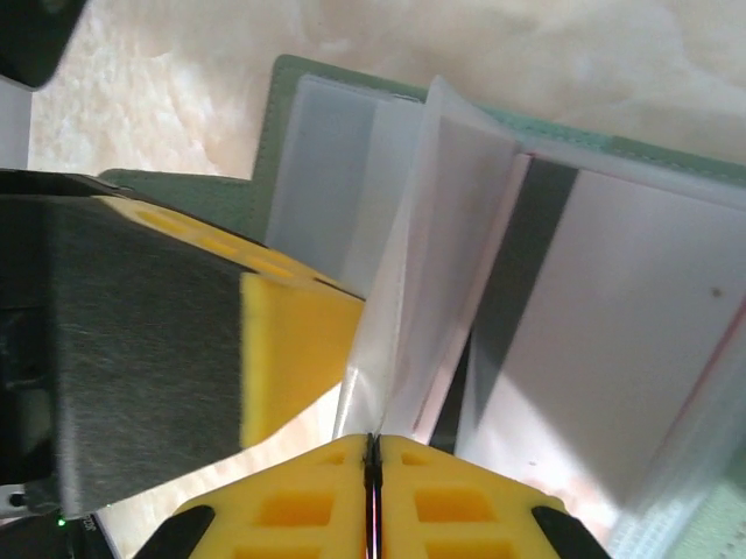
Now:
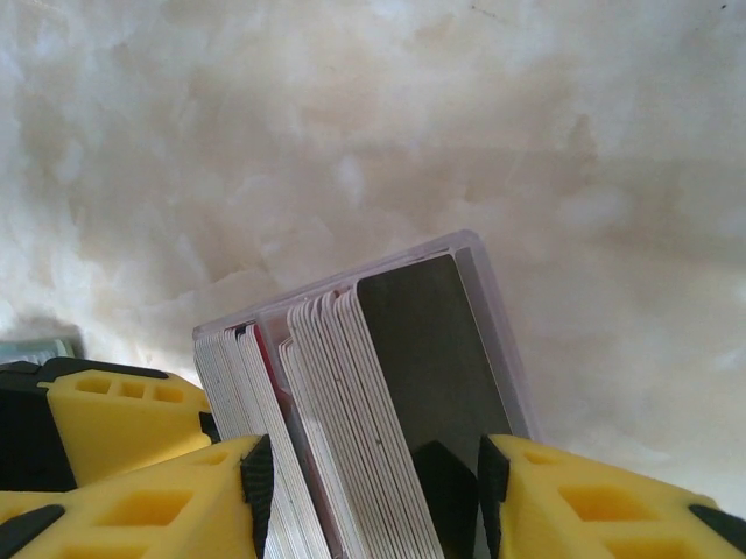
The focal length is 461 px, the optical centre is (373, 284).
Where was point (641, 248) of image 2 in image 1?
out of view
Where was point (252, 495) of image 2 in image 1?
on the gripper
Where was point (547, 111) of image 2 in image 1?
out of view
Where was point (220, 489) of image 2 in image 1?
on the gripper
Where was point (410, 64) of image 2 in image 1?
out of view
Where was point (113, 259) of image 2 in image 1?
out of view
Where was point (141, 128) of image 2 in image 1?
out of view
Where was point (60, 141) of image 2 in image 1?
out of view
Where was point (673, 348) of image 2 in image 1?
out of view
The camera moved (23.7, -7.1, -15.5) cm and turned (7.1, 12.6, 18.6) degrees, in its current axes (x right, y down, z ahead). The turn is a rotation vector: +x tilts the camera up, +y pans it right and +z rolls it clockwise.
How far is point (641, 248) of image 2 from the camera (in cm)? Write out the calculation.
Same point in image 1: out of view, so can't triangulate
Depth ≈ 12.9 cm
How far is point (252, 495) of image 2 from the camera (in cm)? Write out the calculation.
Same point in image 1: it moves with the camera, so can't triangulate
Depth ≈ 8.2 cm
